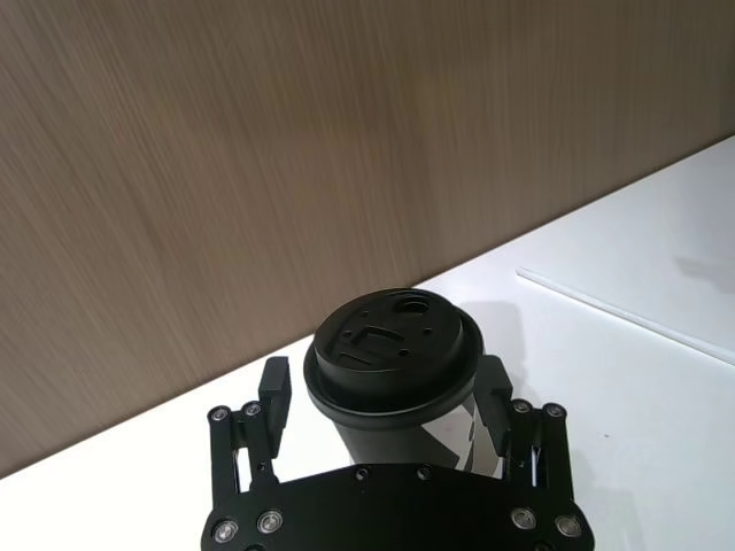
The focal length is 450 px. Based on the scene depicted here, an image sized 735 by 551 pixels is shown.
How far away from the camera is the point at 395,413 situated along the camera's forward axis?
0.187 m

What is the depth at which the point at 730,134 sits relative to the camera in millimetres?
595

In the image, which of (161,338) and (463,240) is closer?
(161,338)

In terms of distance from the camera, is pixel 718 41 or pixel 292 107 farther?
pixel 718 41

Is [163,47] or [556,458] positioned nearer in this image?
[556,458]

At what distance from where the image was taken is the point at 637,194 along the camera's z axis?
1.683 feet

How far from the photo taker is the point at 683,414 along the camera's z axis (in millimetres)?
264

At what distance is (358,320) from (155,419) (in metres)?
0.233

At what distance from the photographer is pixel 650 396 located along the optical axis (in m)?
0.279

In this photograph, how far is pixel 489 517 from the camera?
104 millimetres

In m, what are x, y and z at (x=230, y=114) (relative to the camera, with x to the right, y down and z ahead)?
(-0.096, -0.116, 0.319)

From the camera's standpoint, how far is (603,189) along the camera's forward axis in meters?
0.526

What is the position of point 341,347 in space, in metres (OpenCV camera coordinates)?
(-0.012, 0.033, 0.214)

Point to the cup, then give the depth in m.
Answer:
[389,346], 0.209 m

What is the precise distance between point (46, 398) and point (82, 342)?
0.169 ft

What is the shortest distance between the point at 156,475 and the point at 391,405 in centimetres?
21.7

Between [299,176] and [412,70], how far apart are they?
0.127m

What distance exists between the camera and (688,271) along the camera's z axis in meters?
0.378
